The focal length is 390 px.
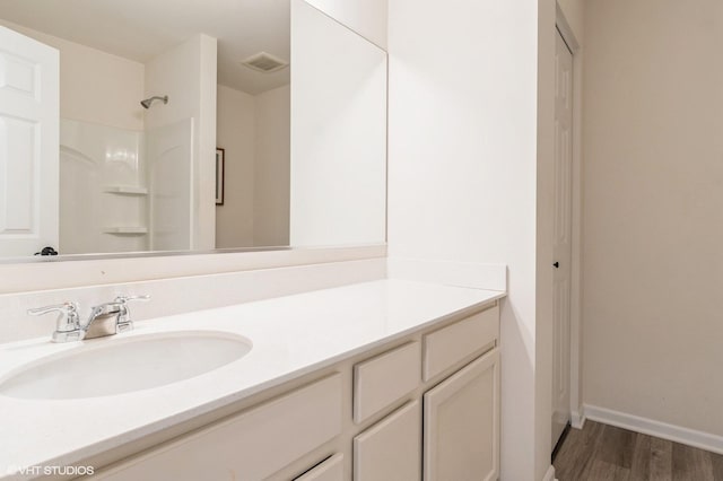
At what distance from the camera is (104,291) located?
94cm

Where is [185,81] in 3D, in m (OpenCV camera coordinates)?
(-0.51, -0.46, 1.14)

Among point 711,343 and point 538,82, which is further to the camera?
point 711,343

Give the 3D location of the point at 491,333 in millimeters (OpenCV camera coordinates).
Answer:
(472, 337, 1411)

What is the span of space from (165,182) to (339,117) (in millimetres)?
854

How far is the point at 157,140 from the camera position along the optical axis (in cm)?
107

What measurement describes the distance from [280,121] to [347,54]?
1.71 ft

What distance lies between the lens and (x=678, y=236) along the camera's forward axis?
1987mm

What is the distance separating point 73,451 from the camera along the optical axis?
0.42m

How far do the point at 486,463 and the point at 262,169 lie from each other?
4.24 feet

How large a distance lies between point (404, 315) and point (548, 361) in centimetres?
84

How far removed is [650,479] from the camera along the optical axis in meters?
1.68

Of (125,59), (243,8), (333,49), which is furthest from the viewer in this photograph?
(333,49)

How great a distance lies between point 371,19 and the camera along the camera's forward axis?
1.75m

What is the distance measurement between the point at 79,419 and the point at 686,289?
249 centimetres

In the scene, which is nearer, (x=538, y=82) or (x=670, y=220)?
(x=538, y=82)

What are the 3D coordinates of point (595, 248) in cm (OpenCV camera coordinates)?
(132, 5, 220)

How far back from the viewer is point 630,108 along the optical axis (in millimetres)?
2096

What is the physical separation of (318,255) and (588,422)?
6.05 ft

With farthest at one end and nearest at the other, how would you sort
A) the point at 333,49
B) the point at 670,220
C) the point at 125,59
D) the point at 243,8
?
1. the point at 670,220
2. the point at 333,49
3. the point at 243,8
4. the point at 125,59

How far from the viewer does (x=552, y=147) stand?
5.24ft

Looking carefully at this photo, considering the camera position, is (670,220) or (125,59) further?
(670,220)

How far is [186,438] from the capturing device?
53 centimetres
